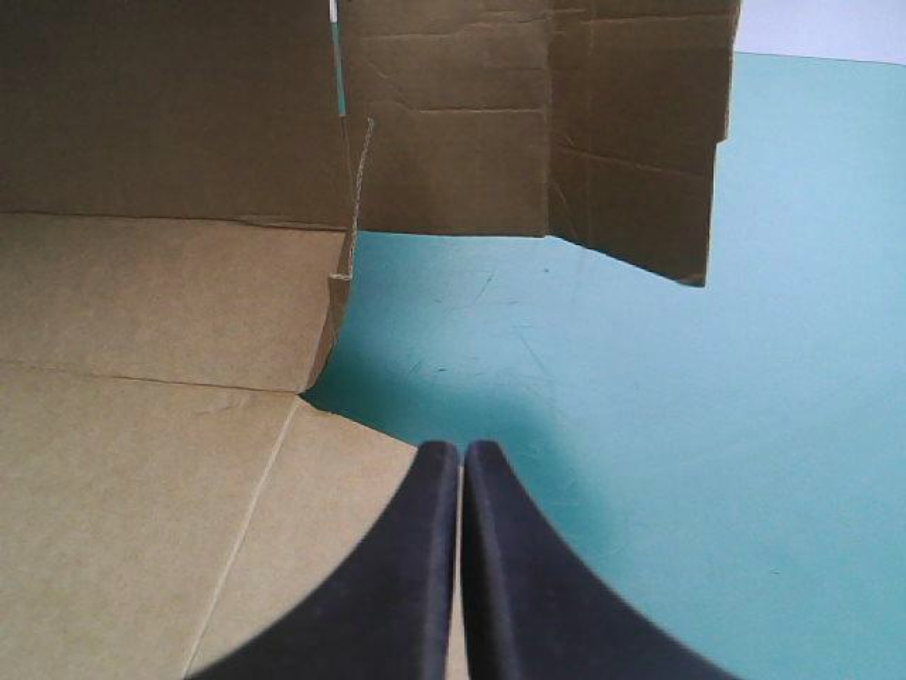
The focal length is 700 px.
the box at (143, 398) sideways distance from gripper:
0.151 m to the left
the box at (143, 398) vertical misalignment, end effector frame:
0.089 m down
